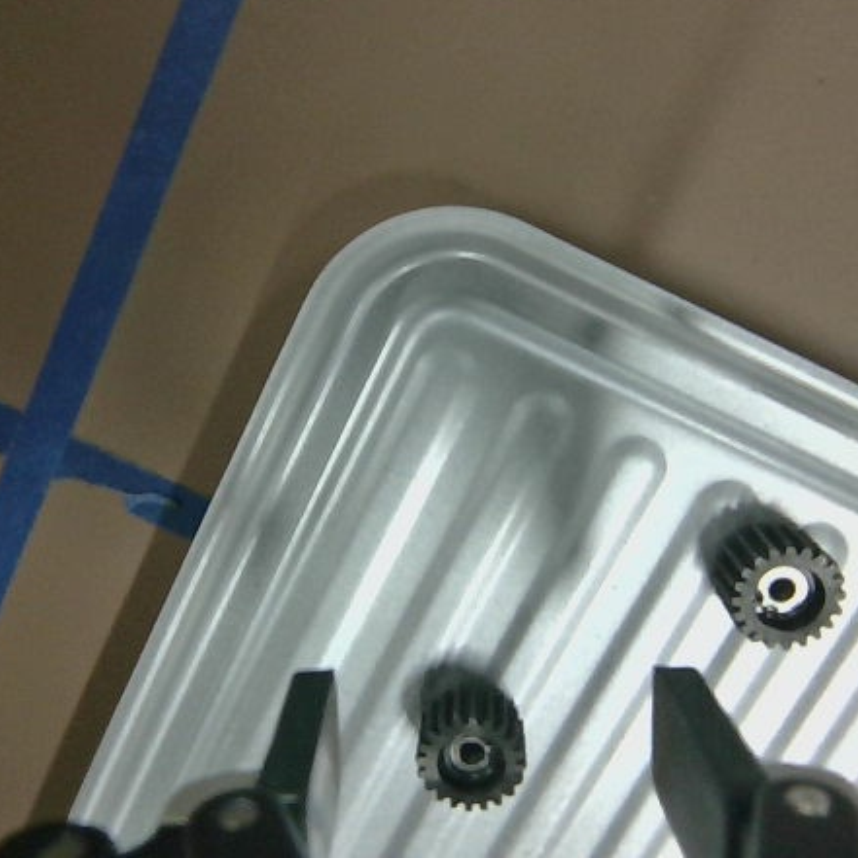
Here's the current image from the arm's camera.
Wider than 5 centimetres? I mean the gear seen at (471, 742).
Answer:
nope
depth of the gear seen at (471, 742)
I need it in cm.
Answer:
18.2 centimetres
